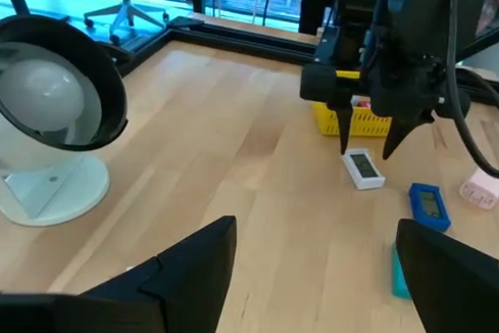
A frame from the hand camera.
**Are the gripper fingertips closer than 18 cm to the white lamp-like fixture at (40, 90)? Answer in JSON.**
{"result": false}

